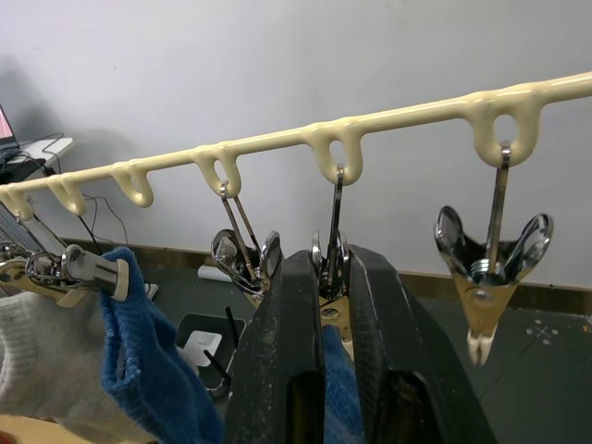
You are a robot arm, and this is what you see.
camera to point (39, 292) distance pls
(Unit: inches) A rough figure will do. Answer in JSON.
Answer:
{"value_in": 7}
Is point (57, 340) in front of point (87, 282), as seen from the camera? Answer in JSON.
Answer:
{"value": false}
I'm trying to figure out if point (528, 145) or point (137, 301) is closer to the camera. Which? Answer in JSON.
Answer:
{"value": "point (528, 145)"}
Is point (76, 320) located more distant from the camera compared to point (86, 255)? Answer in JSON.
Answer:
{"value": true}
